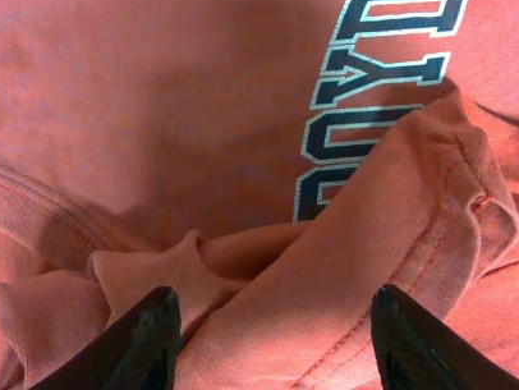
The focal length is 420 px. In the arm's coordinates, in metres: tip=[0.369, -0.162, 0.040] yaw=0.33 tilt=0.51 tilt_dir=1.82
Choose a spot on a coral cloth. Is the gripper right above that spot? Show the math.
Coral cloth: at (108, 119)
Spot straight below the gripper: (269, 283)
Offset right in the picture ≈ -0.056 m
Offset up in the picture ≈ 0.050 m
Picture right, in the arm's axes = (cos(yaw), sin(yaw)) = (cos(0.33), sin(0.33)) = (0.946, 0.324)
Picture up, in the arm's axes = (-sin(yaw), cos(yaw)) = (-0.324, 0.946)
Move = offset right × picture right + offset up × picture up = -0.056 × (0.946, 0.324) + 0.050 × (-0.324, 0.946) = (-0.069, 0.029) m
New position = tip + move = (0.369, -0.162) + (-0.069, 0.029) = (0.300, -0.133) m
Distance to move = √((-0.069)² + 0.029²) = 0.075 m
Lined up (within 0.02 m)? 0.075 ≥ 0.02, so no
